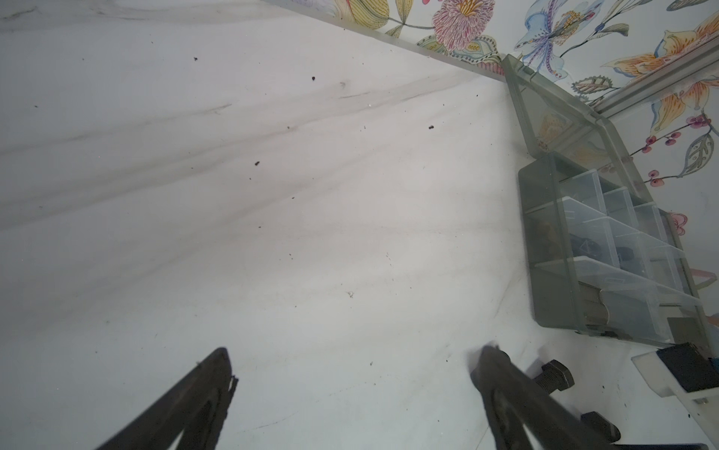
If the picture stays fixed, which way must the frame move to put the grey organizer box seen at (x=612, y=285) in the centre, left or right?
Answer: Right.
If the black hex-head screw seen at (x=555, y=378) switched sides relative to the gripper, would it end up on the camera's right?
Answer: No.
